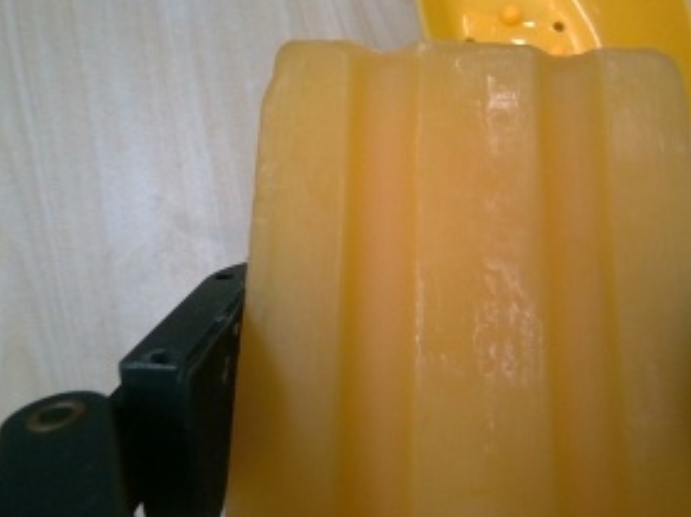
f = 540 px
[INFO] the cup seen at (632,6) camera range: 18.6 centimeters.
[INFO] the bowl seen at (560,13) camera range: 19.8 centimeters.
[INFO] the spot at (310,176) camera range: 8.0 centimeters.
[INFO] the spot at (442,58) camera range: 8.0 centimeters.
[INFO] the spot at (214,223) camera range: 20.4 centimeters.
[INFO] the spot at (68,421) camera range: 6.5 centimeters.
